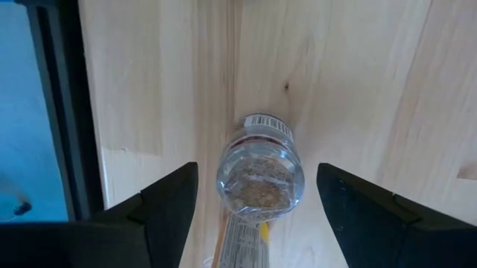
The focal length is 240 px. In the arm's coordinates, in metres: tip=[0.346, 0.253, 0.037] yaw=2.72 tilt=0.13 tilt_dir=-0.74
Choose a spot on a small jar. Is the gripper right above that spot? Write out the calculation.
Small jar: pixel (261, 179)
Where the gripper would land: (260, 173)
Offset right in the picture ≈ 0.000 m
Offset up in the picture ≈ 0.001 m
Picture right, in the arm's axes = (cos(yaw), sin(yaw)) = (cos(2.72), sin(2.72)) = (-0.912, 0.409)
Picture up, in the arm's axes = (-sin(yaw), cos(yaw)) = (-0.409, -0.912)
Move = offset right · picture right + offset up · picture up = 0.000 · (-0.912, 0.409) + 0.001 · (-0.409, -0.912) = (0.000, -0.001) m
Target = tip + move = (0.346, 0.253) + (0.000, -0.001) = (0.346, 0.252) m
Length of the move = √(0.000² + (-0.001)²) = 0.001 m
Lined up (within 0.02 m)? 0.001 < 0.02, so yes
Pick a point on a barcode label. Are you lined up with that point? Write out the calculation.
Barcode label: pixel (257, 119)
Where the gripper would land: (260, 173)
Offset right in the picture ≈ -0.005 m
Offset up in the picture ≈ 0.015 m
Picture right, in the arm's axes = (cos(yaw), sin(yaw)) = (cos(2.72), sin(2.72)) = (-0.912, 0.409)
Picture up, in the arm's axes = (-sin(yaw), cos(yaw)) = (-0.409, -0.912)
Move = offset right · picture right + offset up · picture up = -0.005 · (-0.912, 0.409) + 0.015 · (-0.409, -0.912) = (-0.002, -0.016) m
Target = tip + move = (0.346, 0.253) + (-0.002, -0.016) = (0.344, 0.237) m
Length of the move = √((-0.002)² + (-0.016)²) = 0.016 m
Lined up (within 0.02 m)? 0.016 < 0.02, so yes
